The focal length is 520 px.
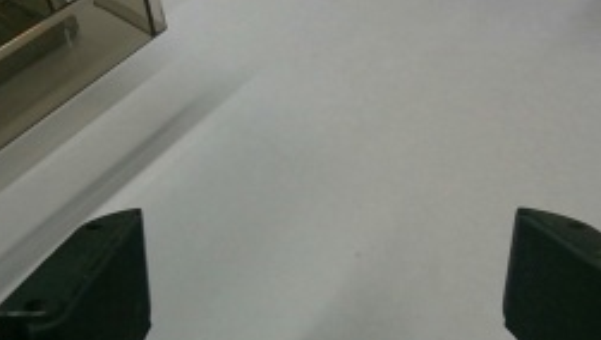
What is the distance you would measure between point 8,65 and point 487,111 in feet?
0.572

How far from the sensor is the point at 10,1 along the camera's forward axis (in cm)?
22.3

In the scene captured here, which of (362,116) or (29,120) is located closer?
(29,120)

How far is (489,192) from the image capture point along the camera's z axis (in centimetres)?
18.8

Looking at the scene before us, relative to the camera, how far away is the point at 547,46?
24.4 centimetres

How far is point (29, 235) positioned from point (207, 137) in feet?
0.245

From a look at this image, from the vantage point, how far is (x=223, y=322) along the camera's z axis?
0.156 meters

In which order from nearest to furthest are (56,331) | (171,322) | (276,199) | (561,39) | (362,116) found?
(56,331)
(171,322)
(276,199)
(362,116)
(561,39)

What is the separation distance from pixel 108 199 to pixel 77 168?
2.2 cm

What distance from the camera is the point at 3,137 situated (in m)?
0.162

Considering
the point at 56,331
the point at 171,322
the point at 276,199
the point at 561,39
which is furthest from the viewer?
the point at 561,39

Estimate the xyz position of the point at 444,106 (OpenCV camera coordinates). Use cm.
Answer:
(5.9, -2.6, 21.8)

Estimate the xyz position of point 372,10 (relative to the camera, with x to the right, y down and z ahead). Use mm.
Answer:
(35, -79, 266)

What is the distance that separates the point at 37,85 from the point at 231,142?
7.2 centimetres

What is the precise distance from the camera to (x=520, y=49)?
243 millimetres

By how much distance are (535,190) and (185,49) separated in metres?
0.164

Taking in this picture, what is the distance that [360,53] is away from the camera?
243 millimetres

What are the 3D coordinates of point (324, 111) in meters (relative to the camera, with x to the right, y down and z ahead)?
(0.010, -0.024, 0.217)

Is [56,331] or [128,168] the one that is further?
[128,168]

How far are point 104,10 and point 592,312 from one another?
160 millimetres

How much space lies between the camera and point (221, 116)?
21.7 cm

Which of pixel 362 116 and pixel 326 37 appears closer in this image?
pixel 362 116

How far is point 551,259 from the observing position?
84 millimetres
